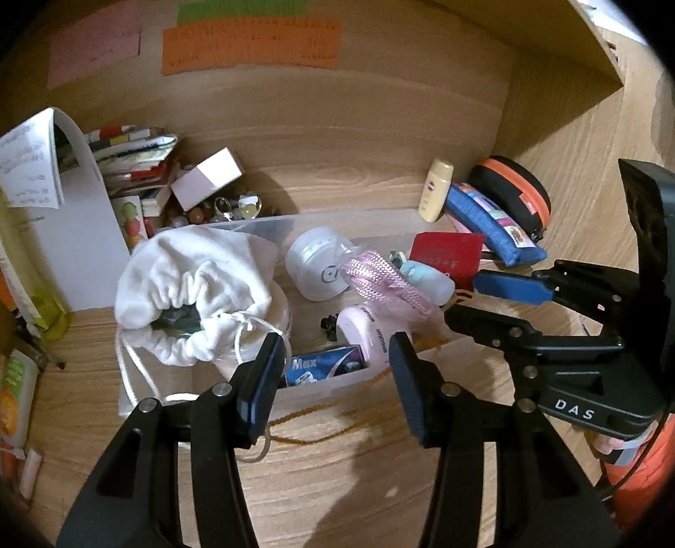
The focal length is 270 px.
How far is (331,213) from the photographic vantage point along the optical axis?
0.783 feet

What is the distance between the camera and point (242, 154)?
286 mm

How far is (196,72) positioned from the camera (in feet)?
0.641

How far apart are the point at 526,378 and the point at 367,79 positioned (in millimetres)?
345

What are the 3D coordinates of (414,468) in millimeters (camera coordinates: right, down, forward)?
(56, 140, 146)

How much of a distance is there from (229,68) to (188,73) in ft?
0.158

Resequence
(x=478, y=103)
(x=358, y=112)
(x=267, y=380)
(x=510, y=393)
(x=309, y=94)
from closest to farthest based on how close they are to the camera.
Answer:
(x=267, y=380) → (x=510, y=393) → (x=309, y=94) → (x=358, y=112) → (x=478, y=103)

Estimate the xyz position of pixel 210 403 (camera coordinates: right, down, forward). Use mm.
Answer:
(-38, 39, 66)

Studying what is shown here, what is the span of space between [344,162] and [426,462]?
35.3 centimetres

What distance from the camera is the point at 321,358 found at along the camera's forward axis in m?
0.153

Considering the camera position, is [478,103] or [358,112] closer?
[358,112]

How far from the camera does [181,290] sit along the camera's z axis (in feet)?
0.352

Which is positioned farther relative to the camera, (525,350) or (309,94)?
(309,94)

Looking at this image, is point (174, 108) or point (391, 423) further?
point (174, 108)

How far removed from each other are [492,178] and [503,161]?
37 mm

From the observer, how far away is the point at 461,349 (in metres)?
0.160

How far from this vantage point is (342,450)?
0.510ft

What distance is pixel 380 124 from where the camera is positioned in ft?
1.037

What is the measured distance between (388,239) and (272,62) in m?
0.250

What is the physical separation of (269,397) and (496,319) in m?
0.117

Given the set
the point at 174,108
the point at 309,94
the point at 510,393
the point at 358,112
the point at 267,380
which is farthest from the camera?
the point at 358,112

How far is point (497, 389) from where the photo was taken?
19.7 cm

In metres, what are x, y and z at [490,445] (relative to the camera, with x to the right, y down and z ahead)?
(0.126, 0.142, 0.156)
